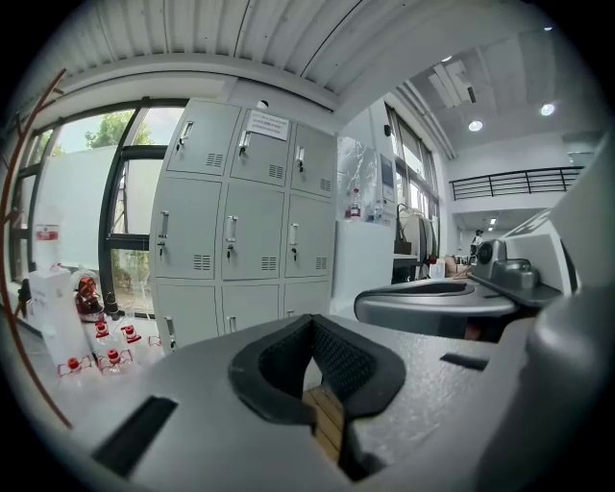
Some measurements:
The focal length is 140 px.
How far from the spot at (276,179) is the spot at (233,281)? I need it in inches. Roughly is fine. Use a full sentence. distance from the spot at (233,281) to the spot at (276,179) is roughly 20 in
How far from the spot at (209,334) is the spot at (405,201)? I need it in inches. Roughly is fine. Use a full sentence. distance from the spot at (405,201) to the spot at (209,334) is roughly 141 in
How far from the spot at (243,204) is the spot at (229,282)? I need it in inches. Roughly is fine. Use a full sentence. distance from the spot at (229,282) to the spot at (243,204) is roughly 14 in
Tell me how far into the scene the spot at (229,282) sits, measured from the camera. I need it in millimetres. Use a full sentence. From where the picture was taken, the spot at (229,282) is about 576 mm away.
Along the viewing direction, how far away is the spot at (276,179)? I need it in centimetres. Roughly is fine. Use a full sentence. Relative to the camera, the spot at (276,179) sits at a depth of 66 cm.
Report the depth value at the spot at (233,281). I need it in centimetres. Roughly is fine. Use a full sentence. Along the camera's viewing axis, the spot at (233,281) is 58 cm out.
